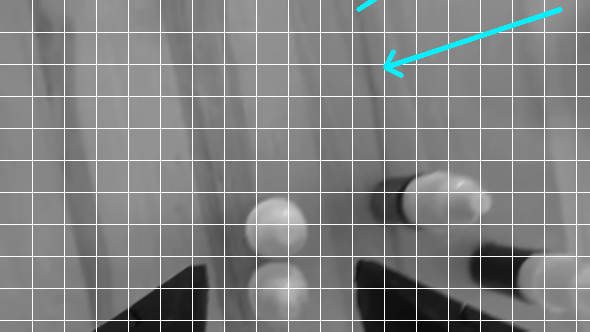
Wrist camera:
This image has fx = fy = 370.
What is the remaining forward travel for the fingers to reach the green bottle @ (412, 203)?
0.6 centimetres

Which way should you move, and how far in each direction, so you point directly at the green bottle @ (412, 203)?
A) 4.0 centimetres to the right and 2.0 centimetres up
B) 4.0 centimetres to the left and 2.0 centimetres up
A

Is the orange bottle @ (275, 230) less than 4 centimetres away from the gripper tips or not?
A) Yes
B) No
A

